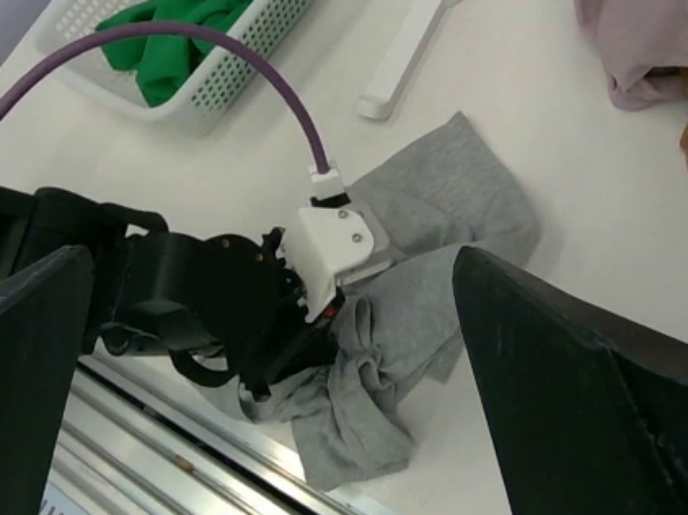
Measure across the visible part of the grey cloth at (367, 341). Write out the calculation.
True span ≈ 29.1 cm
Endpoints: (295, 439), (499, 165)
Span in the image = √((499 − 295)² + (439 − 165)²) = 342 px
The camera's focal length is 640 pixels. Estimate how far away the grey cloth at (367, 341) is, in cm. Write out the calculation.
Depth = focal length × true span / span in the image = 640 × 29.1 / 342 = 54.5 cm
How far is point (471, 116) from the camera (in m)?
0.60
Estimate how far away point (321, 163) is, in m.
0.41
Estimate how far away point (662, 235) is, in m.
0.49
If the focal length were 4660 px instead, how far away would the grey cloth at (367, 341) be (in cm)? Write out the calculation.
Depth = focal length × true span / span in the image = 4660 × 29.1 / 342 = 396.5 cm
